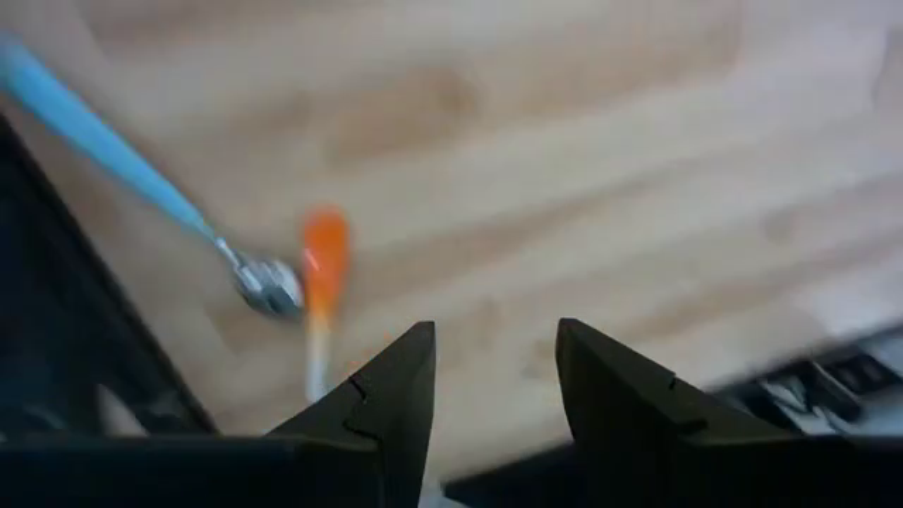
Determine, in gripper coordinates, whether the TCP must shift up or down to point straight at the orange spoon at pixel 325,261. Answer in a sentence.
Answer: To aim directly at the orange spoon at pixel 325,261, the end effector must shift, in its own frame, down.
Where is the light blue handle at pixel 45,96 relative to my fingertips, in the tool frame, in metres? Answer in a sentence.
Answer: Measured from the fingertips in gripper coordinates, the light blue handle at pixel 45,96 lies 0.166 metres to the left, 0.054 metres up and 0.085 metres forward.
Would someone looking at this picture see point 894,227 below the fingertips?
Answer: No.
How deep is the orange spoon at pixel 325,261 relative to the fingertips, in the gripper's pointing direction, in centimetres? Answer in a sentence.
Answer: Along the tool axis, the orange spoon at pixel 325,261 sits beyond the tool tip by 11.6 centimetres.
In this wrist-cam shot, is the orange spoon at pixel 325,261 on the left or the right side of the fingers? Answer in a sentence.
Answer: To reach the orange spoon at pixel 325,261, the hand has to go left.
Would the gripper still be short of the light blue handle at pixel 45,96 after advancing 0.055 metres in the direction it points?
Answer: yes
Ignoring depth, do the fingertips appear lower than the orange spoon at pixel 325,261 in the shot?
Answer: Yes.
